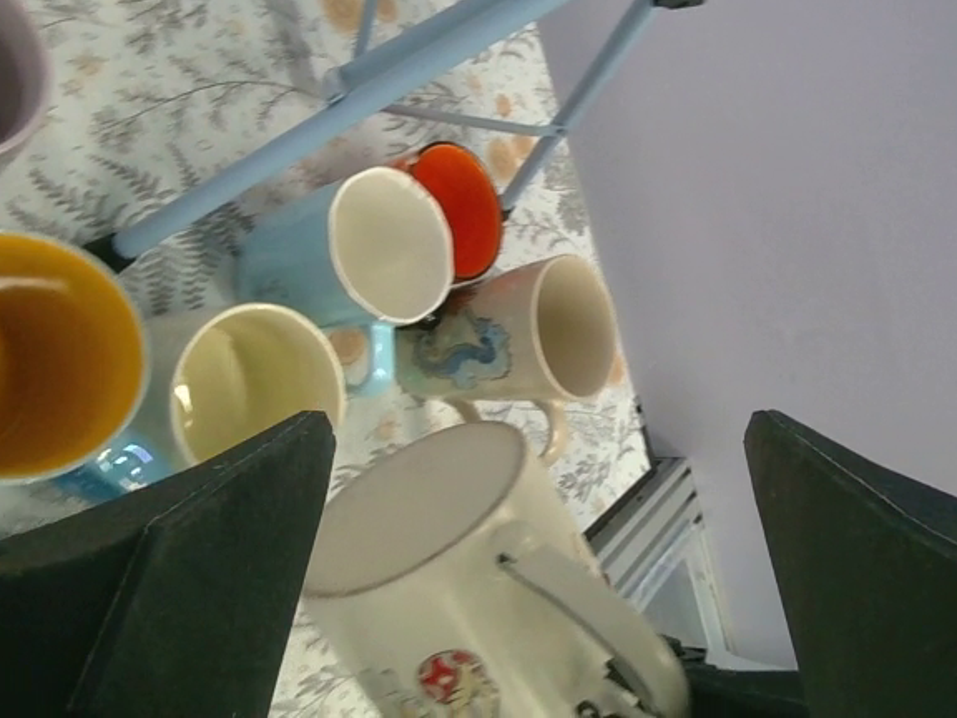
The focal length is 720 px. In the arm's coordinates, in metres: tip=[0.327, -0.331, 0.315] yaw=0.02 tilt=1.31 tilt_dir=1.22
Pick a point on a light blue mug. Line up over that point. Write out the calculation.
Light blue mug: at (323, 248)
Going straight down, the gripper lands at: (121, 455)
Gap right in the picture ~ 0.076 m
Gap up in the picture ~ 0.103 m
Picture right, in the arm's axes = (cos(yaw), sin(yaw)) = (cos(0.02), sin(0.02)) = (1.000, 0.020)
Picture up, in the arm's axes = (-sin(yaw), cos(yaw)) = (-0.020, 1.000)
Move = gap right * picture right + gap up * picture up = 0.076 * (1.000, 0.020) + 0.103 * (-0.020, 1.000) = (0.074, 0.105) m
Target = tip + move = (0.327, -0.331) + (0.074, 0.105) = (0.401, -0.226) m
Length of the move = sqrt(0.074**2 + 0.105**2) = 0.128 m
Lined up before the move (within 0.02 m)? 0.128 >= 0.02, so no
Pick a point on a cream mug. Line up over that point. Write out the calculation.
Cream mug: at (474, 619)
Going straight down, the gripper lands at: (121, 455)
Gap right in the picture ~ 0.062 m
Gap up in the picture ~ -0.053 m
Picture right, in the arm's axes = (cos(yaw), sin(yaw)) = (cos(0.02), sin(0.02)) = (1.000, 0.020)
Picture up, in the arm's axes = (-sin(yaw), cos(yaw)) = (-0.020, 1.000)
Move = gap right * picture right + gap up * picture up = 0.062 * (1.000, 0.020) + (-0.053) * (-0.020, 1.000) = (0.063, -0.052) m
Target = tip + move = (0.327, -0.331) + (0.063, -0.052) = (0.390, -0.383) m
Length of the move = sqrt(0.063**2 + (-0.052)**2) = 0.082 m
Lined up before the move (within 0.02 m)? 0.082 >= 0.02, so no
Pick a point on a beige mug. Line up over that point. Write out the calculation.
Beige mug: at (522, 336)
Going straight down, the gripper lands at: (121, 455)
Gap right in the picture ~ 0.200 m
Gap up in the picture ~ 0.080 m
Picture right, in the arm's axes = (cos(yaw), sin(yaw)) = (cos(0.02), sin(0.02)) = (1.000, 0.020)
Picture up, in the arm's axes = (-sin(yaw), cos(yaw)) = (-0.020, 1.000)
Move = gap right * picture right + gap up * picture up = 0.200 * (1.000, 0.020) + 0.080 * (-0.020, 1.000) = (0.198, 0.084) m
Target = tip + move = (0.327, -0.331) + (0.198, 0.084) = (0.525, -0.247) m
Length of the move = sqrt(0.198**2 + 0.084**2) = 0.215 m
Lined up before the move (within 0.02 m)? 0.215 >= 0.02, so no
